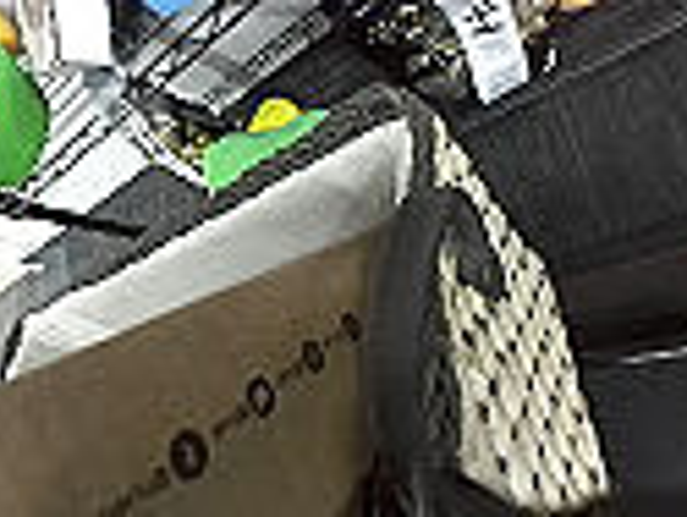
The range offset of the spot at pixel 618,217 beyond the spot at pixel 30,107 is 13.3 centimeters.
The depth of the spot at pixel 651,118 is 68.5 centimeters.
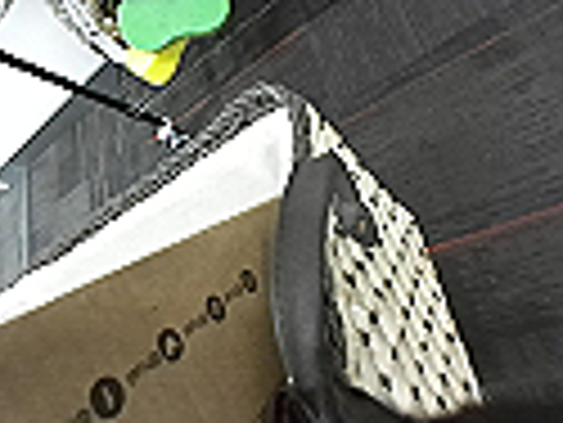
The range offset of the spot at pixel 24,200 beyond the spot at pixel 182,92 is 50.7 centimeters.
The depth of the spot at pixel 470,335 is 69.2 centimeters.
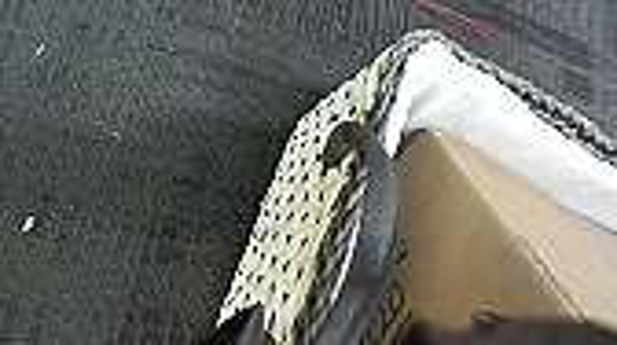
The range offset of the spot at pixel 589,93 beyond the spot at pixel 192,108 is 21.5 centimeters.
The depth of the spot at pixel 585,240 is 22.5 centimeters.
